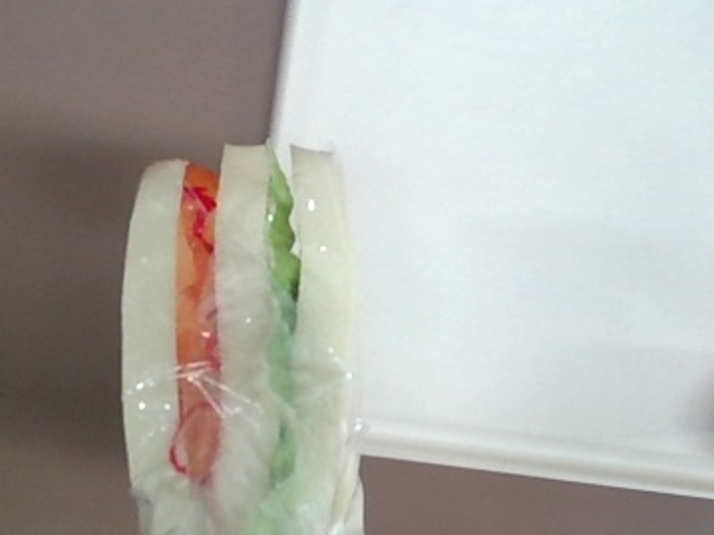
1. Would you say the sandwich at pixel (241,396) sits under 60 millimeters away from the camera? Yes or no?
No.
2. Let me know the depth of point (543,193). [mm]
377 millimeters.
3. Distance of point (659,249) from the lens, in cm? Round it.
39 centimeters.
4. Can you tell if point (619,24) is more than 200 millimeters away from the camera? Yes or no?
Yes.
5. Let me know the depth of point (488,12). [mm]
356 millimeters.
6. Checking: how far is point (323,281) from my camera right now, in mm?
165 millimeters.
